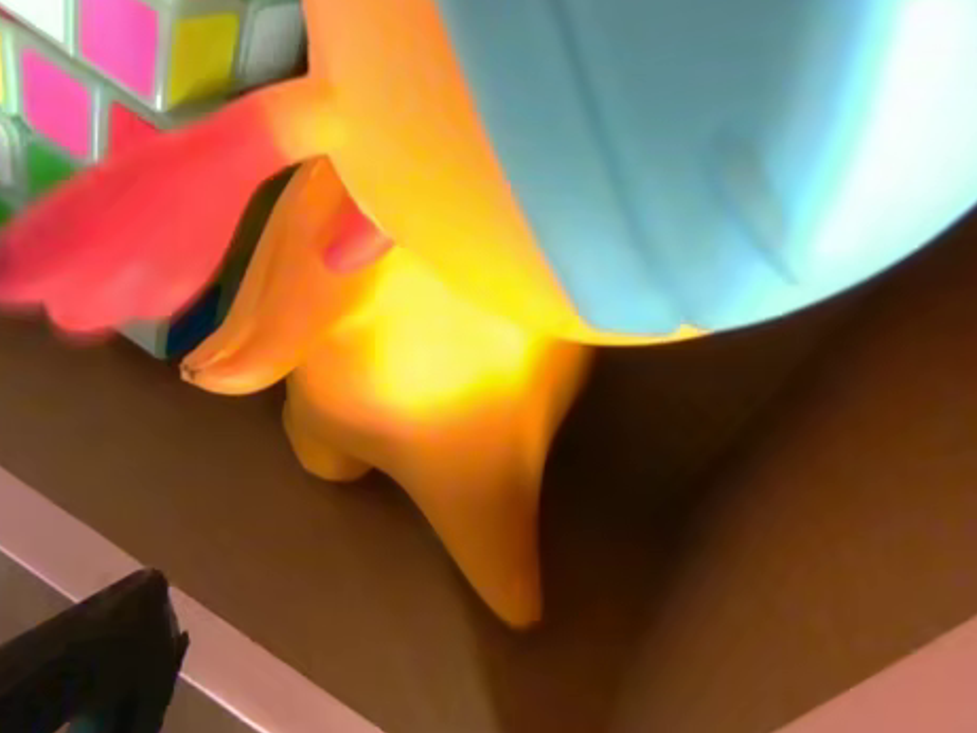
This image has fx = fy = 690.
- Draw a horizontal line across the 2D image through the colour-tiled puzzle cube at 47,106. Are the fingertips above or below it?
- Below
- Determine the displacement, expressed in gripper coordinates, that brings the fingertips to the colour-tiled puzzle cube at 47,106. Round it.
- 8 cm left, then 6 cm up, then 6 cm forward
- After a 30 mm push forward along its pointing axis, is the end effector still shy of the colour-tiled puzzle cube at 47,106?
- Yes
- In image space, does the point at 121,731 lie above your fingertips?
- No
